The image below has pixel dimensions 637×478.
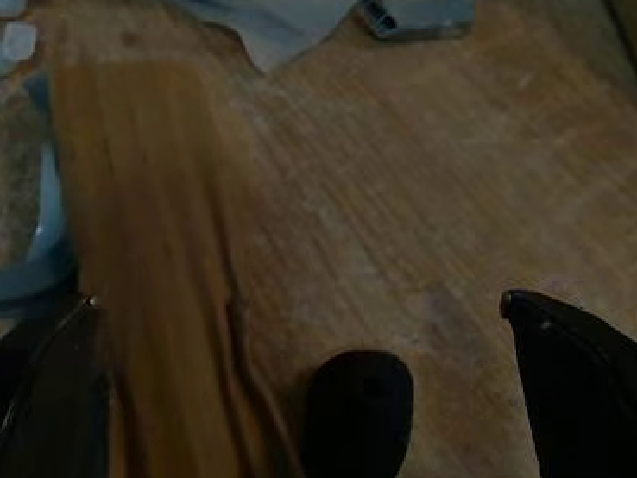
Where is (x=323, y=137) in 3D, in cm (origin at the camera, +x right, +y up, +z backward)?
(0.1, 2.6, -18.2)

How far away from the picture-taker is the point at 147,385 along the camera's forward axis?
0.125 m

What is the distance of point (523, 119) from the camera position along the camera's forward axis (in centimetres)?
19.7

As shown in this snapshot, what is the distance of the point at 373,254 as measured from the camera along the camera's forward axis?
16.4 centimetres

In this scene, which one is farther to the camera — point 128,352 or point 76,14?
point 76,14

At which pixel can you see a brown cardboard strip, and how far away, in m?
[152,330], 0.132 m

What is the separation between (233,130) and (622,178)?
0.333 feet

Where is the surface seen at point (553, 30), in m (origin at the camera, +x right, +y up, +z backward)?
(0.070, 0.063, -0.218)

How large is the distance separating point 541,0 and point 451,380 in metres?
0.134

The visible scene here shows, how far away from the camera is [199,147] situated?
6.45 inches

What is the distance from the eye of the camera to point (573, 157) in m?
0.192

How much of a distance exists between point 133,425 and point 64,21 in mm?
121

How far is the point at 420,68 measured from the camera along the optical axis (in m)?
0.202

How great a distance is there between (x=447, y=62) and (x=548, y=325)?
0.122 m

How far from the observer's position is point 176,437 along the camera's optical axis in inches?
4.72

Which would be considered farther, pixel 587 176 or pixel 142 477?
pixel 587 176

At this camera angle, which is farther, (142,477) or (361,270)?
(361,270)

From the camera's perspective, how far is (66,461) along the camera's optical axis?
0.086 metres
